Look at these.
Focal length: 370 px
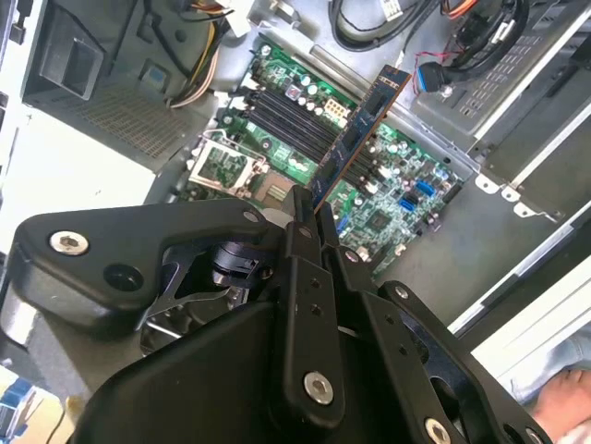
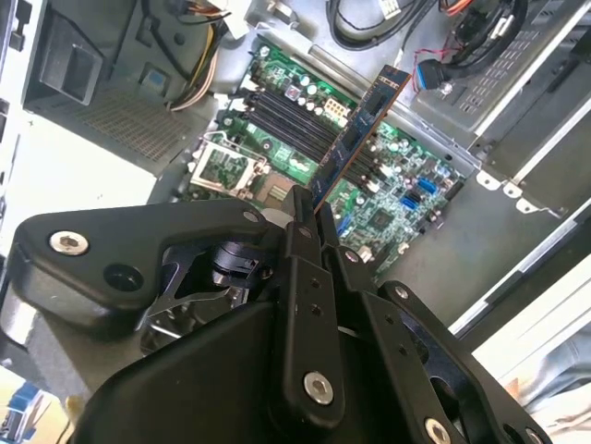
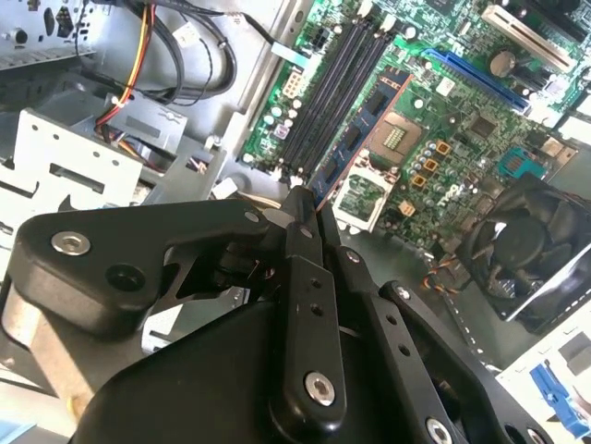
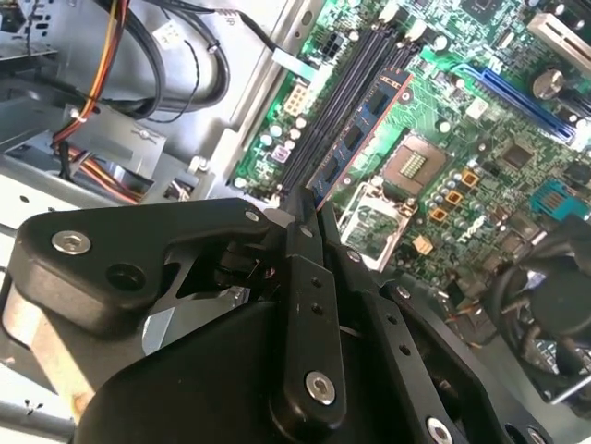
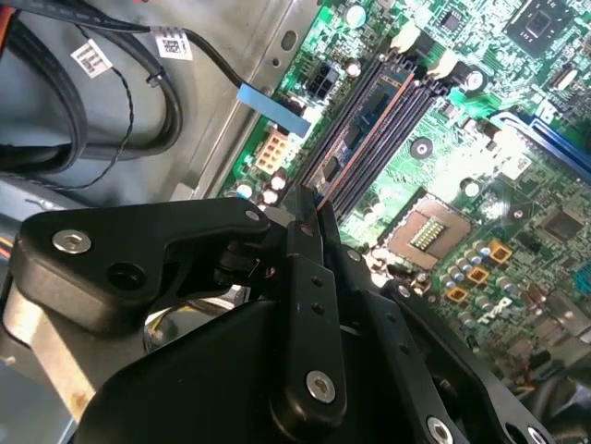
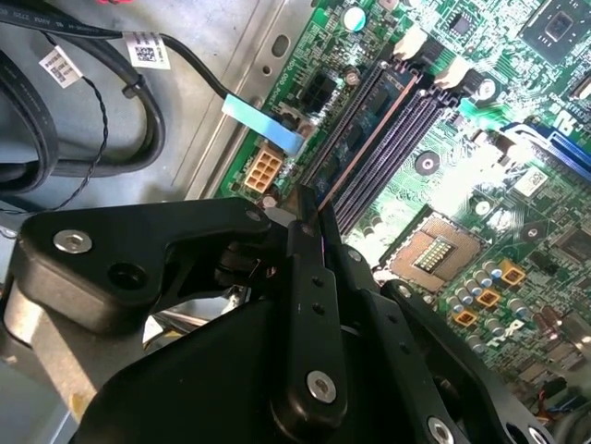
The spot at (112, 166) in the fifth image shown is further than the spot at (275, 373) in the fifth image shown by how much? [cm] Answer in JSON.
{"answer_cm": 13}
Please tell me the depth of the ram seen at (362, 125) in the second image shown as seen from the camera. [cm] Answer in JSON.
{"answer_cm": 15}
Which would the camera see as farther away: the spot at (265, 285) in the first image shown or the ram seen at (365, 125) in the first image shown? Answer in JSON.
{"answer": "ram seen at (365, 125) in the first image shown"}
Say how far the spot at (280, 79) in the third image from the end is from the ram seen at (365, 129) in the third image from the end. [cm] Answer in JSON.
{"answer_cm": 14}
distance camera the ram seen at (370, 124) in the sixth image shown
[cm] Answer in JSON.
{"answer_cm": 16}
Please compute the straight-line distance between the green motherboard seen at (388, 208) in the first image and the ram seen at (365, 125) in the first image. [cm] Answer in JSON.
{"answer_cm": 26}
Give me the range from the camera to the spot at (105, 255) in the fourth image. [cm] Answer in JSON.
{"answer_cm": 7}
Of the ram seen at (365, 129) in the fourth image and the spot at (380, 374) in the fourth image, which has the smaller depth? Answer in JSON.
{"answer": "spot at (380, 374) in the fourth image"}
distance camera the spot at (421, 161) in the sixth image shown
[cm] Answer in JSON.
{"answer_cm": 17}
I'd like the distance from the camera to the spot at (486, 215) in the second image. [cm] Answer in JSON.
{"answer_cm": 33}
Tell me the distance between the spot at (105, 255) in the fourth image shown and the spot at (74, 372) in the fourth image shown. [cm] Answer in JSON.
{"answer_cm": 2}
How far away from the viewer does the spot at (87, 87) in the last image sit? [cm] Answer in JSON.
{"answer_cm": 17}
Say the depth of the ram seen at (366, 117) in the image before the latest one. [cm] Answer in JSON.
{"answer_cm": 18}
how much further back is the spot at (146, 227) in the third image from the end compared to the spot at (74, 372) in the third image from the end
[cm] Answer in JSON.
{"answer_cm": 2}
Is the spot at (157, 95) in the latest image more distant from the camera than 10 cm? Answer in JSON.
{"answer": true}
